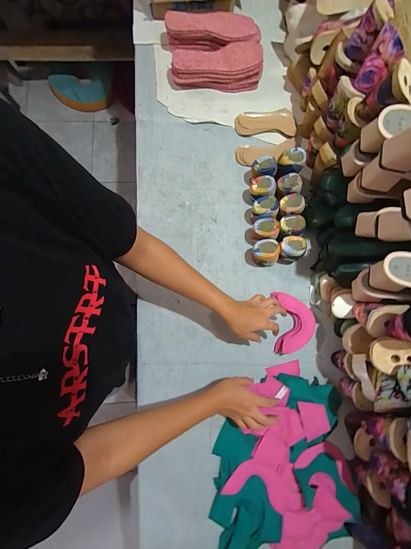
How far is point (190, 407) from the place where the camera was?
17.10 inches

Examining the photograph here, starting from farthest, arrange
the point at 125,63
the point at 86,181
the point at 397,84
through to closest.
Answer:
the point at 125,63
the point at 397,84
the point at 86,181

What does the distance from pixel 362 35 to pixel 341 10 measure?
0.600ft

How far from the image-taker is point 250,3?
2.417 feet

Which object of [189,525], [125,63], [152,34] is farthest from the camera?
[125,63]

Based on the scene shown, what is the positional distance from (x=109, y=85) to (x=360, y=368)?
1.722 meters

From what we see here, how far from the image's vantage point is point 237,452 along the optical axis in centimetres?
52.5

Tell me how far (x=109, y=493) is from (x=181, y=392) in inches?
32.68

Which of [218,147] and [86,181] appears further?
[218,147]

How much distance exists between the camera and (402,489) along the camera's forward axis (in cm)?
39.5

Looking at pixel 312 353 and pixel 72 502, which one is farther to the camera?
pixel 312 353

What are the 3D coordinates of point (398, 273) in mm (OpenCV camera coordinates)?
(314, -2, 396)

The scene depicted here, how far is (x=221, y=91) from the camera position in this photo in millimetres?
677

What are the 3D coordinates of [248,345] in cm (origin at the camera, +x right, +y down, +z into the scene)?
(10.3, 16.8, 57.6)

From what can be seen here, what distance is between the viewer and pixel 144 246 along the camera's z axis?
389mm

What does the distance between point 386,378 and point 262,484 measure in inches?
13.19

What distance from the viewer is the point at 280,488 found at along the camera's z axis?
51.1 cm

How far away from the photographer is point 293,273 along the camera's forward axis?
618 mm

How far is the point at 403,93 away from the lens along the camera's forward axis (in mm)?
397

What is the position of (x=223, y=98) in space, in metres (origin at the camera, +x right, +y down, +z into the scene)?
(0.049, -0.487, 0.673)

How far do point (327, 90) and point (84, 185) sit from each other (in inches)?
25.04

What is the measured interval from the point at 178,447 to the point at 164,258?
414mm

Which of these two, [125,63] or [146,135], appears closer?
[146,135]
